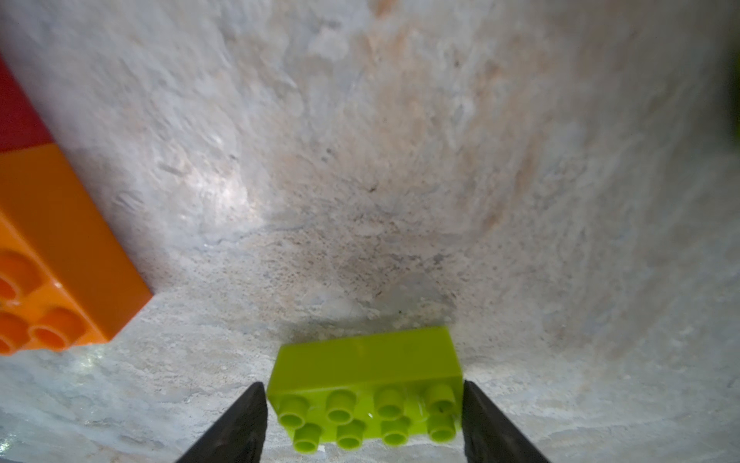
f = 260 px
How far left/right must the TCP travel to sit in line with the lime brick at 369,361 in centimeters? Just the number. Use signs: + is right.

0.3

